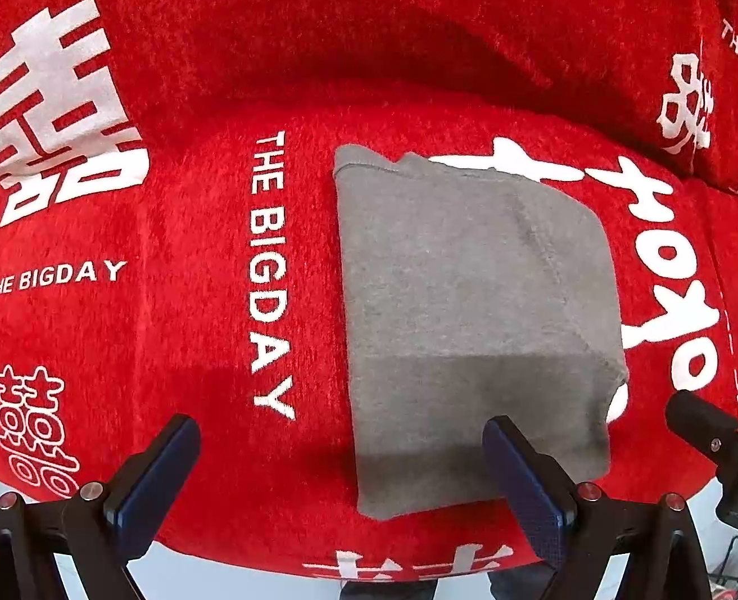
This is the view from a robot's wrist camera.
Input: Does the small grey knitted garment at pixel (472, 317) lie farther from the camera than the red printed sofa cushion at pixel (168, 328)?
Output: no
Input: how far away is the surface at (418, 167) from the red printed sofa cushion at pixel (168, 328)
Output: 293 mm
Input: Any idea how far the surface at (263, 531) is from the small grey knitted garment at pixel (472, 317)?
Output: 269 mm
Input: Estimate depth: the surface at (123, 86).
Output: 300 mm
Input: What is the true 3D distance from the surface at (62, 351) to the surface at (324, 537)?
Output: 373 mm
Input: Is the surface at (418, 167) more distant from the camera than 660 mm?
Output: no
